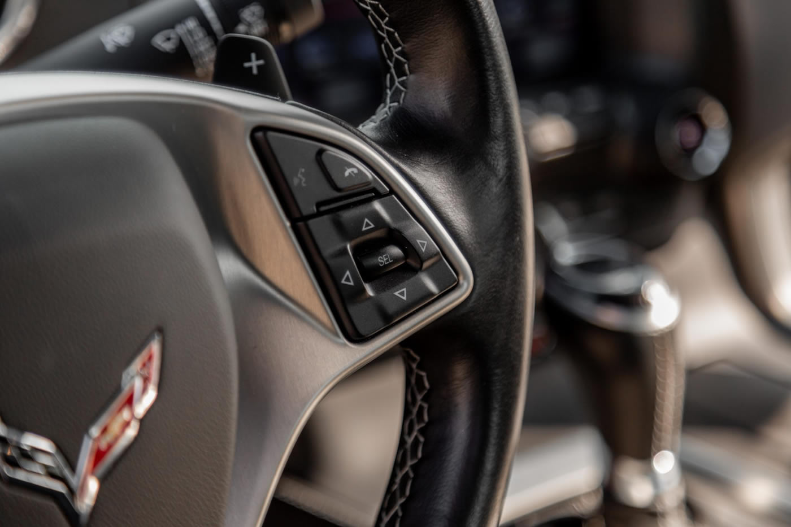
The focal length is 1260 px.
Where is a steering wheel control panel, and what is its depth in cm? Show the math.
Location: (354, 233)
Endpoints: (270, 130), (414, 309)
Span in pixels = √((414 − 270)² + (309 − 130)²) = 230 px
Physical span ≈ 7.0 cm
Depth = focal length × physical span / span in pixels = 1260 × 7.0 / 230 = 38.3 cm
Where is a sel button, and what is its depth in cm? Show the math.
Location: (381, 261)
Endpoints: (360, 268), (403, 252)
Span in pixels = √((403 − 360)² + (268 − 252)²) = 46 px
Physical span ≈ 1.4 cm
Depth = focal length × physical span / span in pixels = 1260 × 1.4 / 46 = 38.3 cm
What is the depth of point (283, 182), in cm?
37.1
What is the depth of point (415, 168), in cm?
40.1
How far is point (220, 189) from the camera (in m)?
0.36
